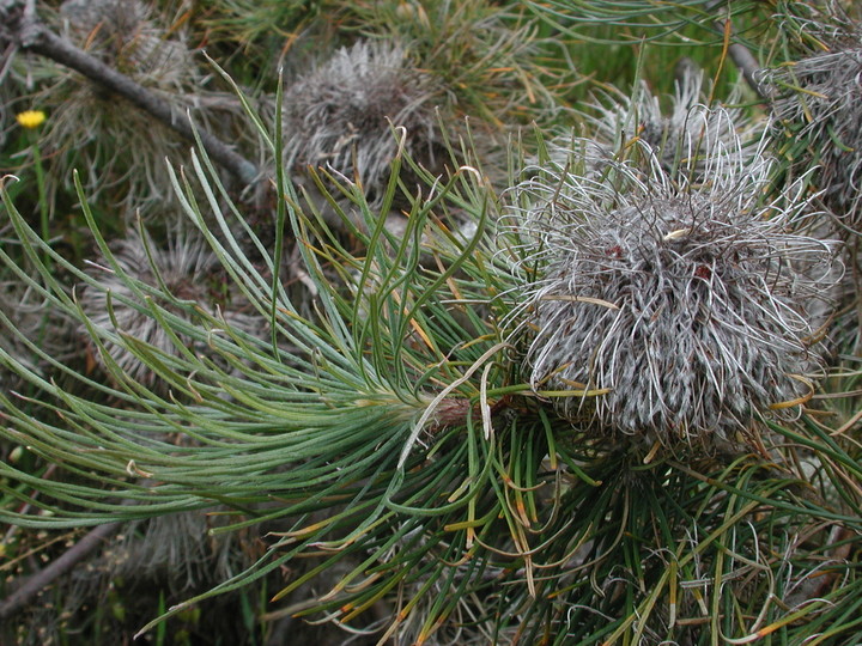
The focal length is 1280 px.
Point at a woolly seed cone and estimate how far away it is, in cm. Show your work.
Position in the image: (671, 298)
Edges: (520, 214), (812, 370)
Size in the image = √((812 − 520)² + (370 − 214)²) = 331 px
Physical size ≈ 9.0 cm
Depth = focal length × physical size / size in the image = 1280 × 9.0 / 331 = 34.8 cm
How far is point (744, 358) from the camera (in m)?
0.341
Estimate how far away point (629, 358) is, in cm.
34.0
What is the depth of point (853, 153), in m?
0.397
